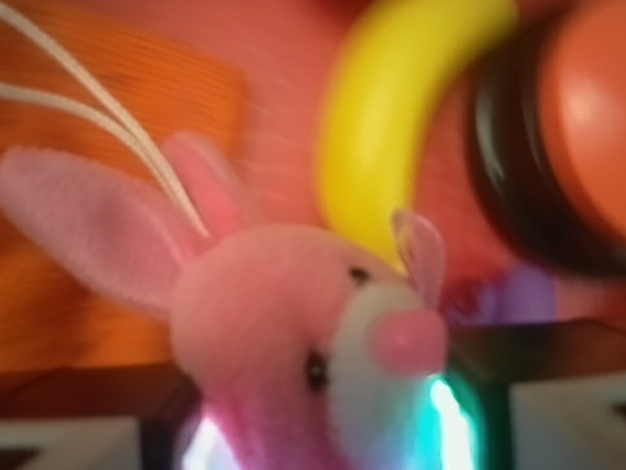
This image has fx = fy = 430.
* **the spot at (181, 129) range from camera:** 11 cm.
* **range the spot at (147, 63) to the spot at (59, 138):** 3 cm.
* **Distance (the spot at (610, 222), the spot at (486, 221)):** 4 cm.
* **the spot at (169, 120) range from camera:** 11 cm.
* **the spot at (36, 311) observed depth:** 9 cm.
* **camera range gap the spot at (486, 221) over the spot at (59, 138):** 3 cm.
